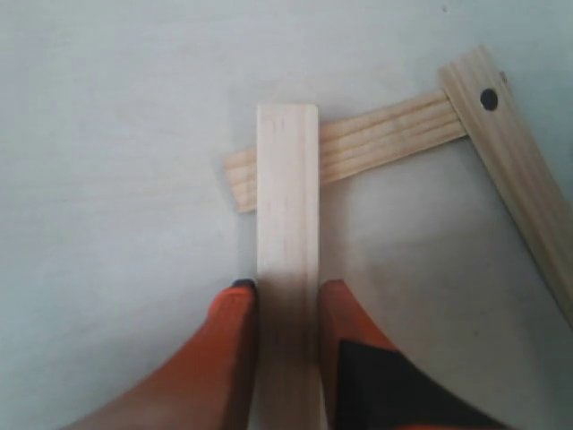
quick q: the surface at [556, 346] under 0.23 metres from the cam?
Yes

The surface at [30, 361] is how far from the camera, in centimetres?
10.8 centimetres

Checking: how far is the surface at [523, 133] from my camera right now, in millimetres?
152 millimetres

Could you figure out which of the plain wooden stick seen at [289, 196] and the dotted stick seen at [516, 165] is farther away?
The dotted stick

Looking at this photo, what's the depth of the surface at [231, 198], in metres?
0.128 metres

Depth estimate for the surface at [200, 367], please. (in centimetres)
7.2 centimetres

